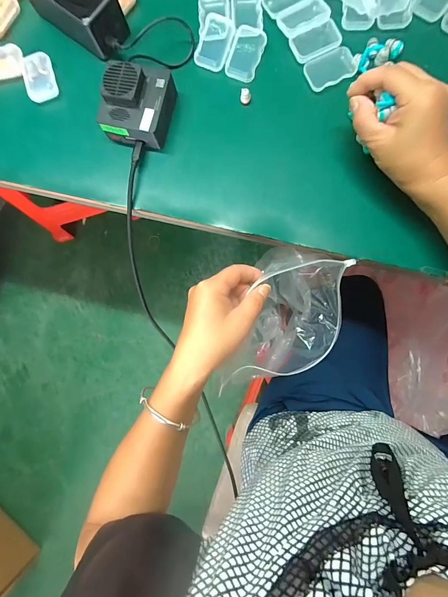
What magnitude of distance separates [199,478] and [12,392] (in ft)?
2.46

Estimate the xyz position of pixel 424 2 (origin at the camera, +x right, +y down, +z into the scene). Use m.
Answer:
(0.234, -0.345, 0.355)

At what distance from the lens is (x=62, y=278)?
1150mm

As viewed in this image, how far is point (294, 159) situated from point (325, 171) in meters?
0.04

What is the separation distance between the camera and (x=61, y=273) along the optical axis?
3.758 ft

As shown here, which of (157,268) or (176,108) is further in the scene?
(157,268)

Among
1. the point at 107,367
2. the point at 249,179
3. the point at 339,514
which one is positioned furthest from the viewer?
the point at 107,367

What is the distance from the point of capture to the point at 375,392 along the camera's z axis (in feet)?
1.64

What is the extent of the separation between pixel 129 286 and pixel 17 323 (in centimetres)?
45.3

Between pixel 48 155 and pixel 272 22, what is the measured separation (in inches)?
12.45

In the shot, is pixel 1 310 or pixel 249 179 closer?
pixel 249 179

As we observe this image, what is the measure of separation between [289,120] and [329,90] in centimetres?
5.5

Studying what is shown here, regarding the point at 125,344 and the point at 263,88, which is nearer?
the point at 263,88

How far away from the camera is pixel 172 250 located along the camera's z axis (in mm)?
1133

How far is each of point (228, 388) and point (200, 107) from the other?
0.85 m

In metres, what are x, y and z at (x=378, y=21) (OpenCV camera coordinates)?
(0.181, -0.325, 0.358)

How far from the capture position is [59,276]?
114.8 centimetres

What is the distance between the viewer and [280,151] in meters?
0.36

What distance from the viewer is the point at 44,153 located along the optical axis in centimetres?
38.5

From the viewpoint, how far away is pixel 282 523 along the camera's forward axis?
0.725 feet

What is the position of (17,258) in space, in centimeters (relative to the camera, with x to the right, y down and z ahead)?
(-76.9, -15.0, 113.9)

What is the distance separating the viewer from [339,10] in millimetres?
360

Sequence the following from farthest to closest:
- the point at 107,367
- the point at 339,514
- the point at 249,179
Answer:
the point at 107,367, the point at 249,179, the point at 339,514
